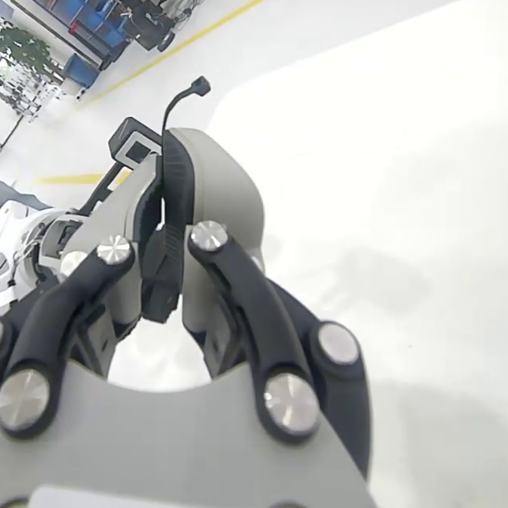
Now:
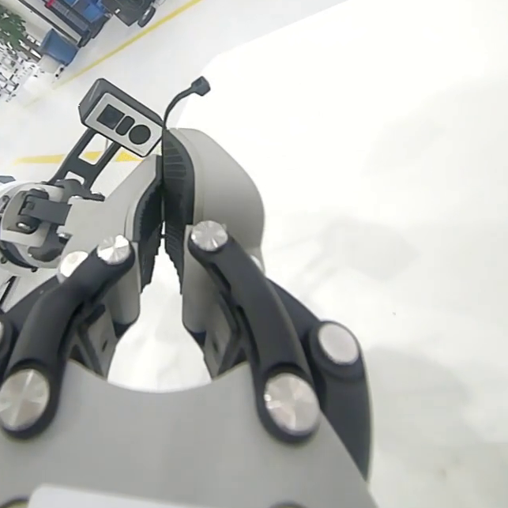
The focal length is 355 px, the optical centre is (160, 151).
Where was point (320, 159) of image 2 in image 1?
[335, 189]
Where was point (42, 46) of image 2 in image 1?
[64, 69]
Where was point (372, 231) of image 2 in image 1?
[386, 262]
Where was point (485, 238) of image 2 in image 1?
[497, 273]
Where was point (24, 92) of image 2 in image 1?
[46, 114]
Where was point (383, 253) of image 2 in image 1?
[398, 284]
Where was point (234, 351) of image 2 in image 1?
on the gripper
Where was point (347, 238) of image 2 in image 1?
[362, 268]
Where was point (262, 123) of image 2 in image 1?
[279, 152]
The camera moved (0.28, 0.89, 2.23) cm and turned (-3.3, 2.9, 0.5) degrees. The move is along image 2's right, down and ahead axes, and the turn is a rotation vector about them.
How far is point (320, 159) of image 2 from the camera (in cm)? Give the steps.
Same point in image 1: (335, 189)
Lens distortion: small
Without the rotation = (335, 189) rotated by (3.3, -2.9, -0.5) degrees = (313, 166)
Parallax in x = 313 - 320 = -7 px, too small to triangulate
Depth: about 36.1 cm
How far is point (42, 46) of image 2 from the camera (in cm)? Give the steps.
Same point in image 1: (64, 69)
Lens distortion: small
Without the rotation = (64, 69) rotated by (3.3, -2.9, -0.5) degrees = (42, 47)
Parallax in y = 47 - 46 = 1 px, too small to triangulate
Depth: about 503.9 cm
